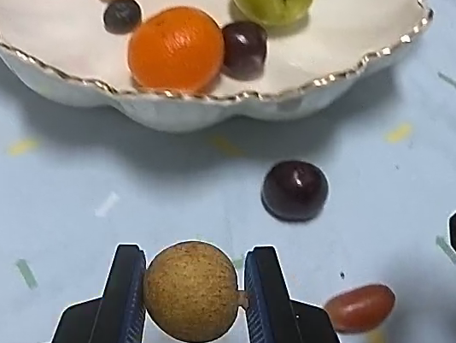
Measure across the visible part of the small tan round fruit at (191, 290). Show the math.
Actual size: about 2.2 cm
Endpoints: (191, 241), (191, 342)
Size in pixels = 342 - 241 = 101 px
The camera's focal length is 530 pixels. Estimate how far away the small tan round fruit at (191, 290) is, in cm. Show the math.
Distance from the camera = focal length * actual size / size in pixels = 530 * 2.2 / 101 = 11.5 cm
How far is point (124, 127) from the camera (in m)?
0.262
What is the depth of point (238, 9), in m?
0.309
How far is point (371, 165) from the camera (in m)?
0.251
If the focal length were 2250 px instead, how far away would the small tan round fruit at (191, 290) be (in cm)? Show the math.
Distance from the camera = focal length * actual size / size in pixels = 2250 * 2.2 / 101 = 49.0 cm
